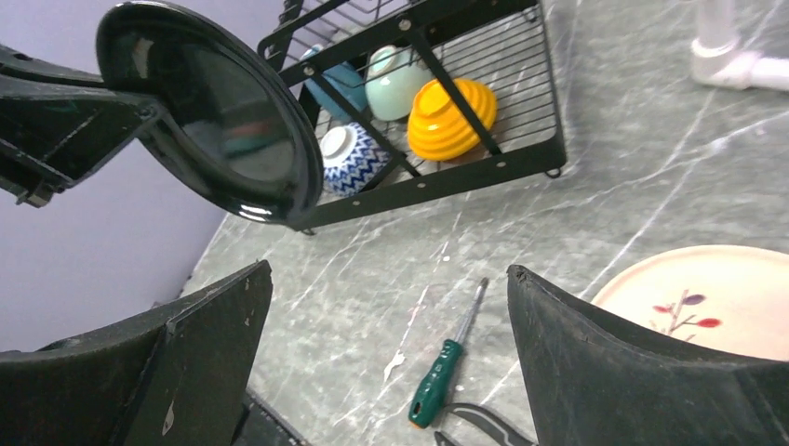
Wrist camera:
What is the forward (approach-axis) distance from the jaw tips to the glossy black plate at <234, 143>?
13.3cm

In the approach direction, what's the distance between the fingertips and the screwdriver at <436, 381>?
5.0cm

For the glossy black plate at <234, 143>, what's the left/right correction for the gripper?
Left 10.8cm

Side of the screwdriver at <436, 381> with respect to the end effector: left or right?
Right

